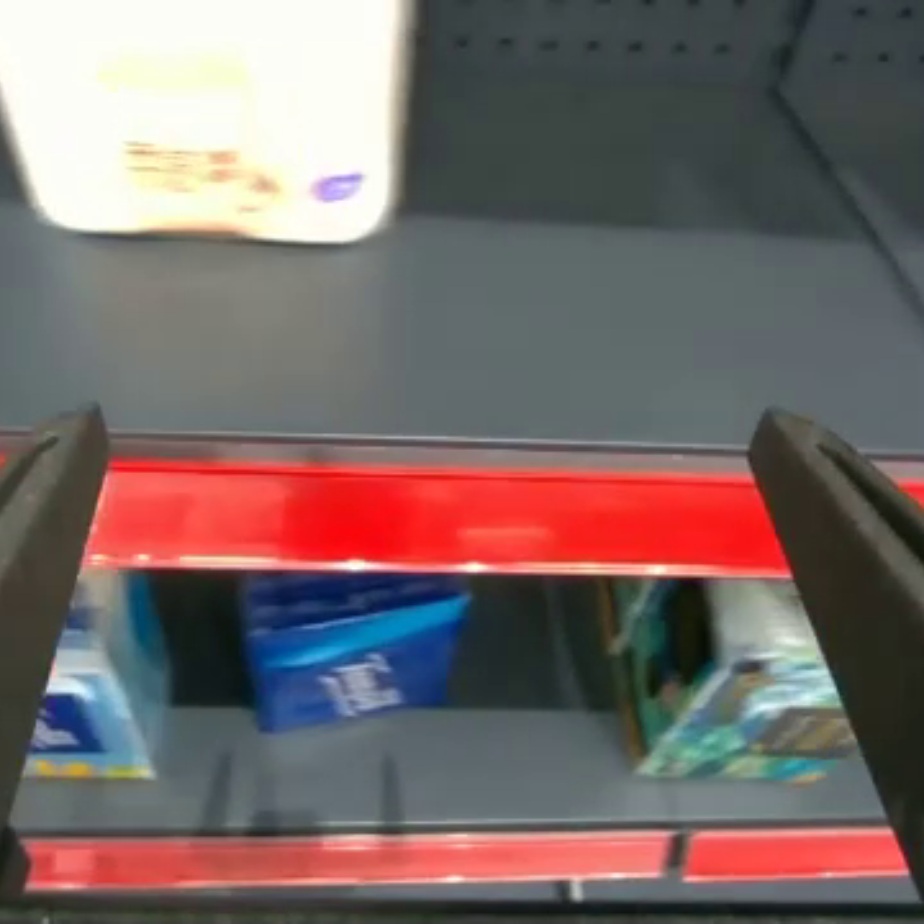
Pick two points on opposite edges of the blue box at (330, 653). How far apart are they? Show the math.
True size ≈ 14.7 cm
Edge pixels: (247, 653), (453, 653)
Apparent size = 453 - 247 = 206 px
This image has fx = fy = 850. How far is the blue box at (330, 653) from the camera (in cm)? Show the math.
Depth = focal length · true size / apparent size = 850 · 14.7 / 206 = 60.7 cm
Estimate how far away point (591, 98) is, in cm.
47.0
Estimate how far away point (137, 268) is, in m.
0.349
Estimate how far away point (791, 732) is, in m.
0.574
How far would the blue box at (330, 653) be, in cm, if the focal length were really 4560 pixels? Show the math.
Depth = focal length · true size / apparent size = 4560 · 14.7 / 206 = 325.4 cm
